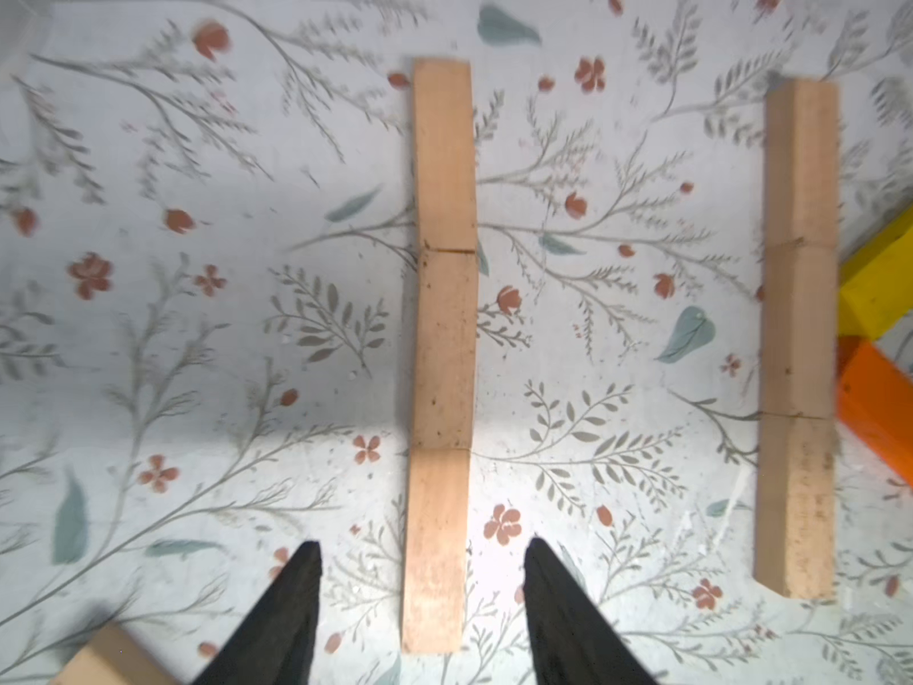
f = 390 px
- What's the distance from my viewpoint to the column, in inches? Answer in a sentence.
- I'd estimate 6.1 in.
- I'm wondering whether the column is less wide than 0.4 in.
- No
